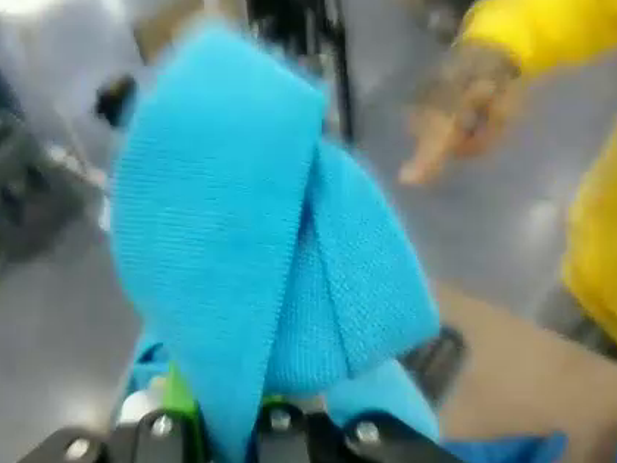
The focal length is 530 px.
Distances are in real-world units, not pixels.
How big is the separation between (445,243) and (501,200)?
0.951 feet

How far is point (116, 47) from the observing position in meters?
2.562

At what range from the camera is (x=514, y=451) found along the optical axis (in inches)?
18.88

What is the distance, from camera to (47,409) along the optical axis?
1.392 m

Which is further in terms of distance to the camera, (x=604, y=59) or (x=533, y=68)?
(x=604, y=59)

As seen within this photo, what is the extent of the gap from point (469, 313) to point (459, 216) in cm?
121.1

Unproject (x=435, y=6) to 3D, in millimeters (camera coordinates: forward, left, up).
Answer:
(2307, -612, 1039)

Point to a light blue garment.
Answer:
[253, 252]

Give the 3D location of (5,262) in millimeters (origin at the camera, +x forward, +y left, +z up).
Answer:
(1704, 1083, -116)

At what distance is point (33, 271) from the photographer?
5.525 ft

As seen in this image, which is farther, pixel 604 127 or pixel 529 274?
pixel 604 127

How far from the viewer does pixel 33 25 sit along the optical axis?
111.6 cm

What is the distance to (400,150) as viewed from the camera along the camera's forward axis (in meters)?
1.946

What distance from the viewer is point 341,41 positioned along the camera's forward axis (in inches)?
51.81

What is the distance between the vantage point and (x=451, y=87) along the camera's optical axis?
395mm

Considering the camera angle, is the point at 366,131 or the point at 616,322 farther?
the point at 366,131

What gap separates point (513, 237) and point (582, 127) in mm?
709

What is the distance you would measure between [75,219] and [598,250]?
169.5 centimetres
